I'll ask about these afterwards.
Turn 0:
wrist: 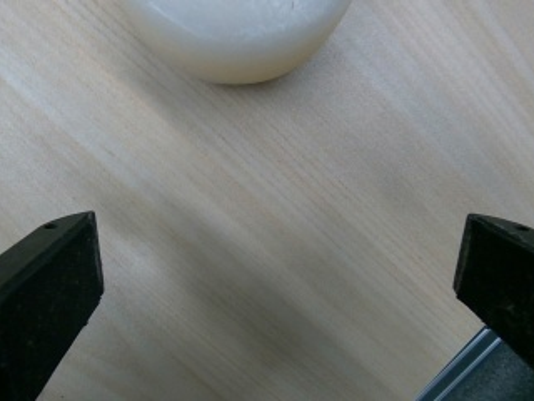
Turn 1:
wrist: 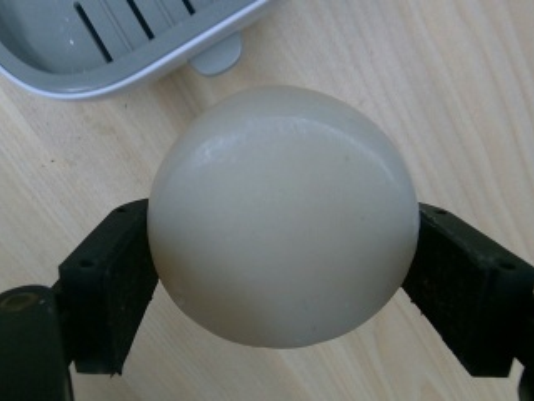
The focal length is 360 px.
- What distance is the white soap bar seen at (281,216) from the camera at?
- About 7.7 cm
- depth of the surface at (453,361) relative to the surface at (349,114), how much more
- About 15.6 cm
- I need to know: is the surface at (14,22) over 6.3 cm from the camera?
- Yes
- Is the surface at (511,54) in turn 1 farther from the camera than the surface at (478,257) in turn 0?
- Yes
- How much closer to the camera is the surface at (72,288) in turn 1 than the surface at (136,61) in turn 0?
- 5.1 cm
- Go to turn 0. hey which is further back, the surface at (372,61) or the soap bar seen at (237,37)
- The surface at (372,61)
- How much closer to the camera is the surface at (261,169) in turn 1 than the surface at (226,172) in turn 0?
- 5.0 cm
